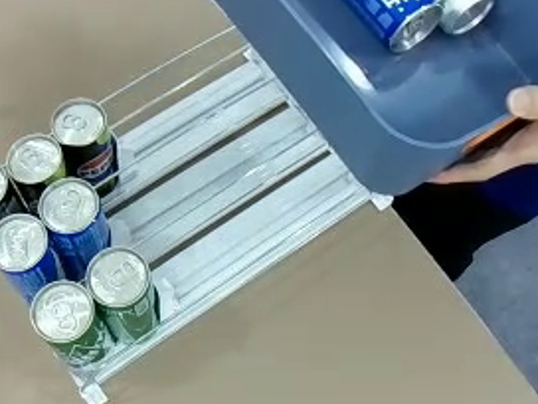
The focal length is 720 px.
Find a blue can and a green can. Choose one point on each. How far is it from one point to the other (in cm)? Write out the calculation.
Blue can: pixel (70, 206), depth ~ 58.6 cm
Green can: pixel (117, 276), depth ~ 56.9 cm
Difference in the image plane ~ 7.3 cm
Depth difference = 58.6 - 56.9 = 1.7 cm
Straight-line distance = sqrt(difference in the image plane**2 + depth difference**2) = sqrt(7.3**2 + 1.7**2) = 7.5 cm
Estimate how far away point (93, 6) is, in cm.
82.9
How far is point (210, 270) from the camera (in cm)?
71.6
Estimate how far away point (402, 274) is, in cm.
72.8
